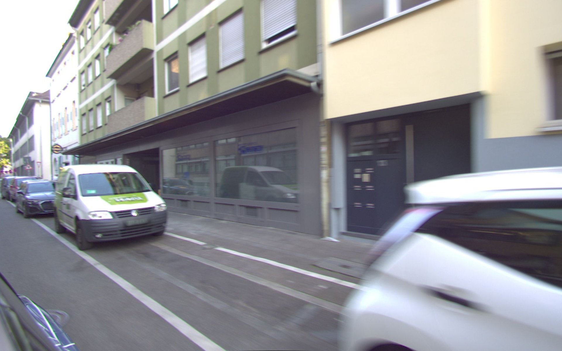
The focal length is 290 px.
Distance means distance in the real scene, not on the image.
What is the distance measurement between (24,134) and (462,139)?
62.6 m

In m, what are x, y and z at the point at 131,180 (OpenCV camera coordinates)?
(-4.01, 0.17, 8.07)

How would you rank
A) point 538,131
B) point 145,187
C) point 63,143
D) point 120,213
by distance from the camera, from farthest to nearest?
point 63,143 → point 145,187 → point 120,213 → point 538,131

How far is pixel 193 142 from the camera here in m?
9.75

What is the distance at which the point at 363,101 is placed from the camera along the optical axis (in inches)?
201

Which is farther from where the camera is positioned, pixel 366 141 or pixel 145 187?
pixel 145 187

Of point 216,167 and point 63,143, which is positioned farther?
point 63,143

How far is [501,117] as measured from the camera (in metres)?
3.94

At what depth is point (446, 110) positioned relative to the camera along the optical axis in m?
4.59

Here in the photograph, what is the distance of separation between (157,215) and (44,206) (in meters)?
8.01

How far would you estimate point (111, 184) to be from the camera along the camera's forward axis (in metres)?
7.89

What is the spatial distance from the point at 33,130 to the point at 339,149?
5014 centimetres

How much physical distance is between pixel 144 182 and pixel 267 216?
3254 millimetres

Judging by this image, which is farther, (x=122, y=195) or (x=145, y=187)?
(x=145, y=187)

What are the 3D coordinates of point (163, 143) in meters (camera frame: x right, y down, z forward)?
(-4.43, -1.20, 11.45)

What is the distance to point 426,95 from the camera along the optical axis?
435 centimetres

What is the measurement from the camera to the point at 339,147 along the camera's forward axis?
571 cm

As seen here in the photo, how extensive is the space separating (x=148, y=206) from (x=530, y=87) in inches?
267

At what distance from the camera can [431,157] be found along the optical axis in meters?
4.82

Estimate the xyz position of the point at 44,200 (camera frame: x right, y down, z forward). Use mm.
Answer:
(-8976, 966, 11294)

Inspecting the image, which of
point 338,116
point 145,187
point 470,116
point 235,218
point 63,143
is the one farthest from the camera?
point 63,143

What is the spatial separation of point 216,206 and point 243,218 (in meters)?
1.43

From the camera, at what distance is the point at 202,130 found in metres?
9.40
